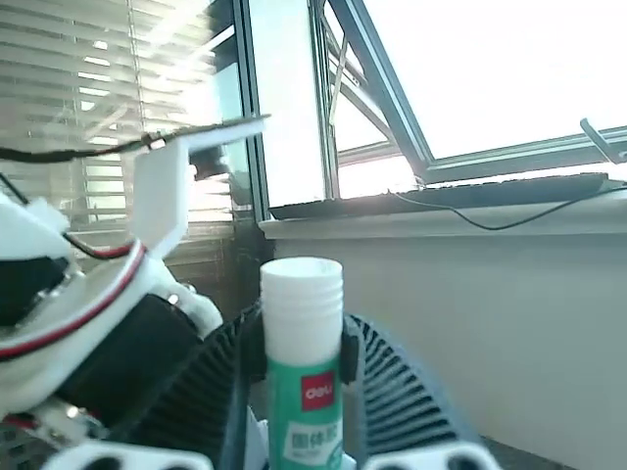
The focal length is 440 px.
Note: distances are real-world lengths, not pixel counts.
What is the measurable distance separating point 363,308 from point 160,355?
0.496 metres

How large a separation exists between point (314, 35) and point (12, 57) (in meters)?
0.471

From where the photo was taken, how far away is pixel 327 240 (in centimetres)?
66.3

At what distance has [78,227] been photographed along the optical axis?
2.048 ft

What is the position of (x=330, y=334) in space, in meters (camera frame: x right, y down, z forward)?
(0.001, 0.026, 0.115)

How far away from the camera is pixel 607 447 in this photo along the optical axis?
1.356ft

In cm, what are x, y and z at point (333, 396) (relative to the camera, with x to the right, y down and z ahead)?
(0.2, 4.3, 11.8)

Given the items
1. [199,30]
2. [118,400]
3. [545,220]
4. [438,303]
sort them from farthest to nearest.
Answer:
[199,30], [438,303], [545,220], [118,400]

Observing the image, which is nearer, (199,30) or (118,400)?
(118,400)

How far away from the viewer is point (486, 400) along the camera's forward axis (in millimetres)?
500

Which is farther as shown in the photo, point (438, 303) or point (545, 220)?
point (438, 303)

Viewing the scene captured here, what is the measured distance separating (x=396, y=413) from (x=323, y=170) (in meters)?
0.766

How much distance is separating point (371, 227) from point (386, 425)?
0.489 metres

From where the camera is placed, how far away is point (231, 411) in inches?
3.52

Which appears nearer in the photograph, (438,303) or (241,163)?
(438,303)

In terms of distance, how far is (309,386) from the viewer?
0.114m

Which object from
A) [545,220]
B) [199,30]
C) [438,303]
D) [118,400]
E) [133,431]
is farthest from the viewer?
[199,30]

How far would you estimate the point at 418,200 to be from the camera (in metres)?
0.495

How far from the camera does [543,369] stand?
1.487 feet

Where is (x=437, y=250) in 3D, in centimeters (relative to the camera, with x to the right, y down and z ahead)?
(13.3, 1.8, 52.8)

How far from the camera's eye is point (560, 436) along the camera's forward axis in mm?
444

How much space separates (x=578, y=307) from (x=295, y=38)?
0.635 m

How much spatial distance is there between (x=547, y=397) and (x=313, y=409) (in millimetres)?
423
